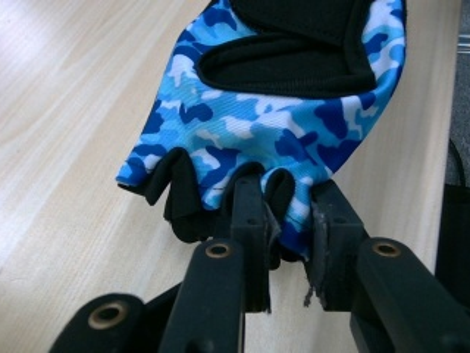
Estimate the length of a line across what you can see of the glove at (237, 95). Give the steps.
Actual span ≈ 5.9 cm
Endpoints: (168, 65), (354, 148)
Span in the image = √((354 − 168)² + (148 − 65)²) = 204 px
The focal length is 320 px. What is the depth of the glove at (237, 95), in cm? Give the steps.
Distance = focal length × actual span / span in the image = 320 × 5.9 / 204 = 9.3 cm
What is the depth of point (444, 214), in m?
0.235
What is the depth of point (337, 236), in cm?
7.3
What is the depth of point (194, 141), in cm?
9.0
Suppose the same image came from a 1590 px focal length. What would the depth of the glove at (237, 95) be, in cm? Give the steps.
Distance = focal length × actual span / span in the image = 1590 × 5.9 / 204 = 46.0 cm
